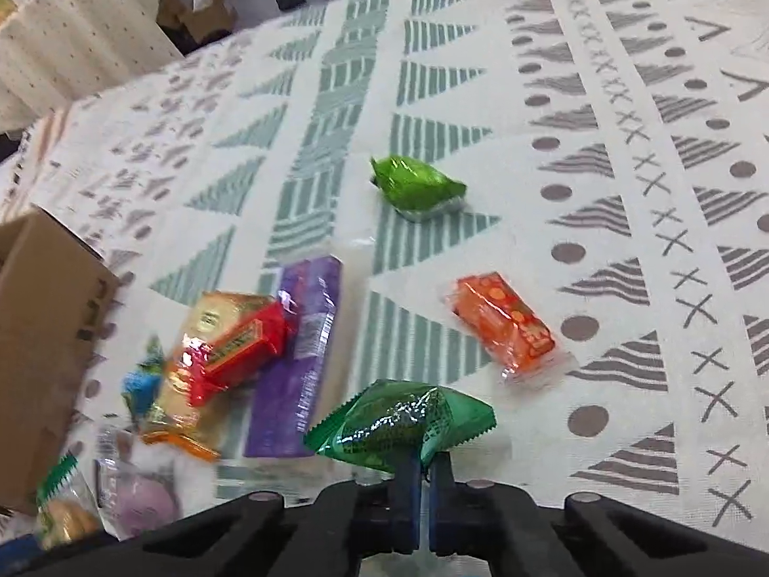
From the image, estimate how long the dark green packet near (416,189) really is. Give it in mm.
54
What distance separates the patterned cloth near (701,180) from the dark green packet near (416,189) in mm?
172
